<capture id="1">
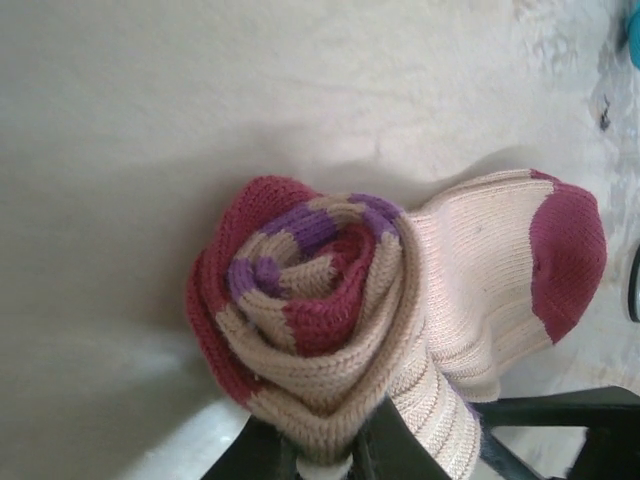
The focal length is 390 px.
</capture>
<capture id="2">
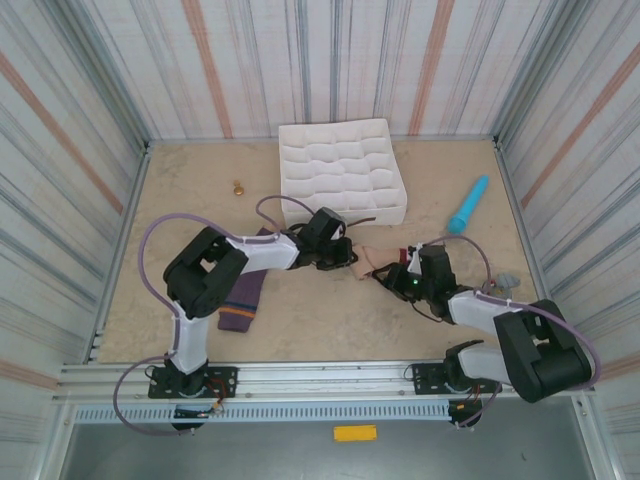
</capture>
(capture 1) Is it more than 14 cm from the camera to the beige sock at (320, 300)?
No.
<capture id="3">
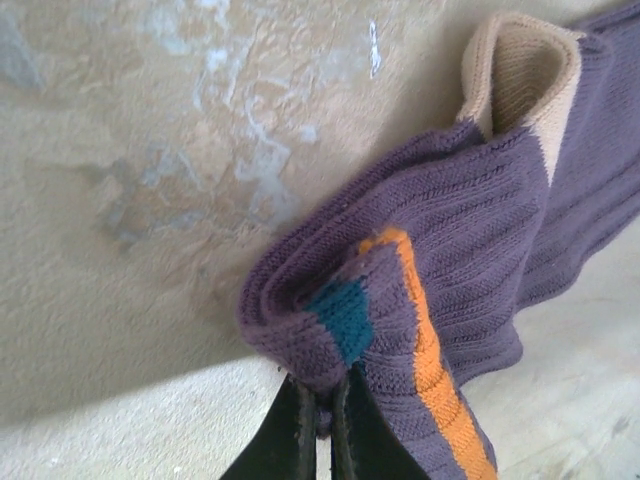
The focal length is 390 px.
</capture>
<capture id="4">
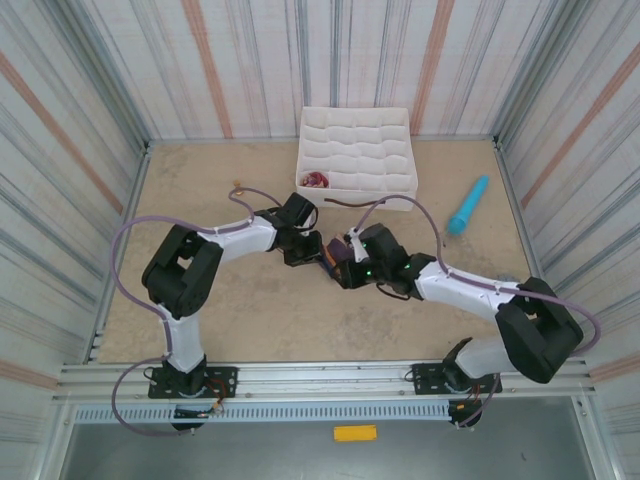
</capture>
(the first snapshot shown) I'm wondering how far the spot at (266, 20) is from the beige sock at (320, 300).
I'd say 7.0 cm.
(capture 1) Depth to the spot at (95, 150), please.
I'd say 7.5 cm.
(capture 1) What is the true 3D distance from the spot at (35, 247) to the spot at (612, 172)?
~32.5 cm
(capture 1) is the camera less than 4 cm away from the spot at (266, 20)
No.
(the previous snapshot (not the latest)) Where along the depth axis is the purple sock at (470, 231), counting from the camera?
Around 10.4 cm.
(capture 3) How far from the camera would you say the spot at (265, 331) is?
About 7.4 cm.
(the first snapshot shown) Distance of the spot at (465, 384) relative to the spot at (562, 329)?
Approximately 6.9 cm.
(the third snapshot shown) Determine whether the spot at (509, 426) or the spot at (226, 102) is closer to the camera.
The spot at (226, 102) is in front.
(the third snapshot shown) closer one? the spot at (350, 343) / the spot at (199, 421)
Closer: the spot at (350, 343)
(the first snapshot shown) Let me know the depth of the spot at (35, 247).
About 7.1 cm from the camera.
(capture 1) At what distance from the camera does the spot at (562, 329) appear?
I'd estimate 17.7 cm.
